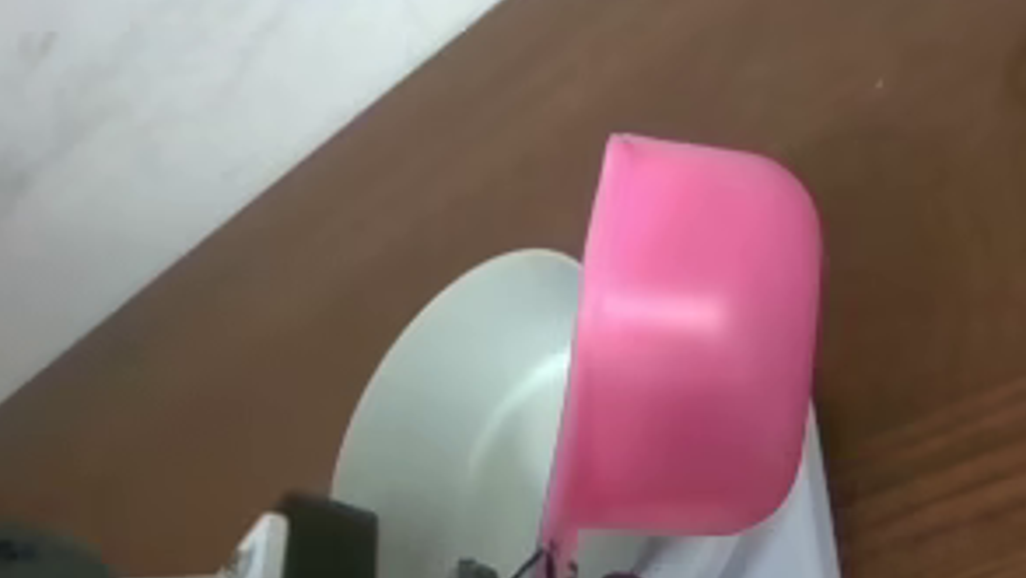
Input: What does the pink scoop at 698,303 measure lengthwise?
A) 0.059 meters
B) 0.037 meters
Output: B
Input: need width of the pink scoop at 698,303
A) 0.070 meters
B) 0.033 meters
C) 0.048 meters
D) 0.023 meters
Output: D
Input: Estimate how far from the lens the pink scoop at 698,303 is.
A) 0.104 meters
B) 0.029 meters
C) 0.016 meters
D) 0.055 meters
Output: A
